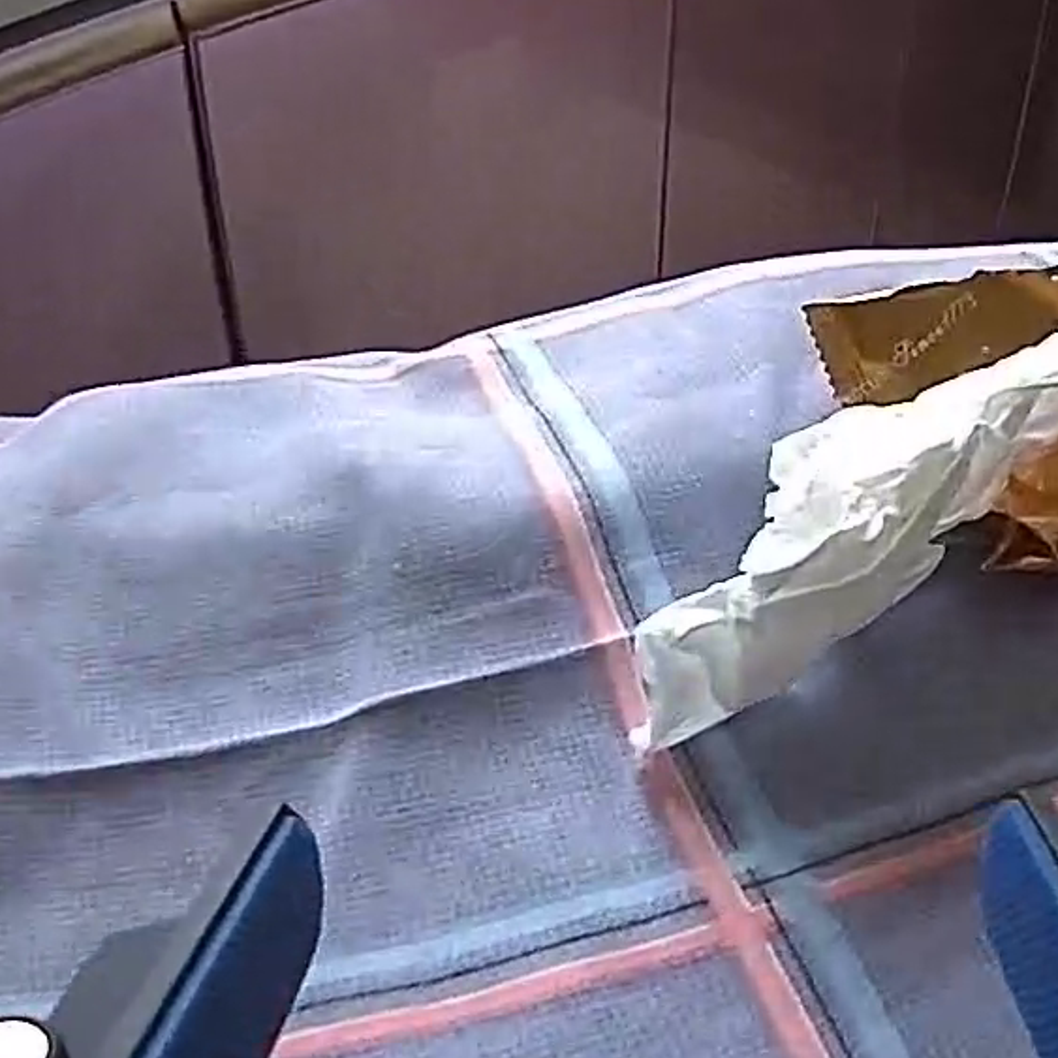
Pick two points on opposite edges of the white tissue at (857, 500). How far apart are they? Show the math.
Real span ≈ 3.5 cm
Edges: (804, 431), (919, 582)
Span in pixels = √((919 - 804)² + (582 - 431)²) = 190 px
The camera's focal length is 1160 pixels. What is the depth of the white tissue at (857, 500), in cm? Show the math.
Depth = focal length × real span / span in pixels = 1160 × 3.5 / 190 = 21.4 cm
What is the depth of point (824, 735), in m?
0.212
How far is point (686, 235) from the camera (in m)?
0.836
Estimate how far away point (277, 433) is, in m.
0.245
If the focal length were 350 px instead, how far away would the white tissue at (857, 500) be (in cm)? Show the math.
Depth = focal length × real span / span in pixels = 350 × 3.5 / 190 = 6.4 cm
